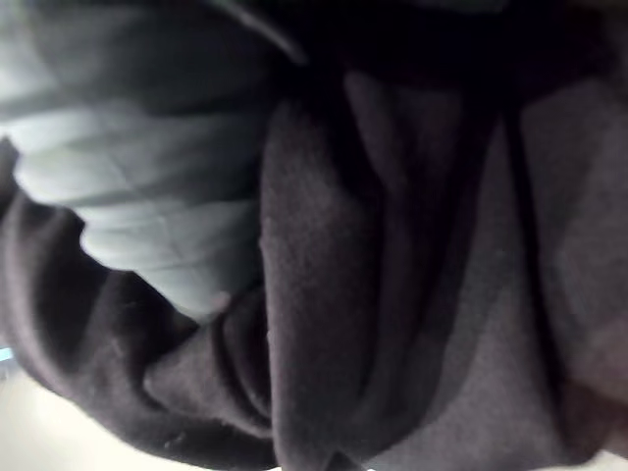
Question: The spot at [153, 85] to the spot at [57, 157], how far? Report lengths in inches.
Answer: About 0.9 in.

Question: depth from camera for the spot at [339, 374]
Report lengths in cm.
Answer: 5.8 cm, roughly.

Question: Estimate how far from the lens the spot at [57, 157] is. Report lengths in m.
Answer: That's 0.050 m.

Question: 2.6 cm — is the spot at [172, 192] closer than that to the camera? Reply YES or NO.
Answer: NO.

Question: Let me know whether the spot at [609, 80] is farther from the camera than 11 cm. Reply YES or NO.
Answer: NO.

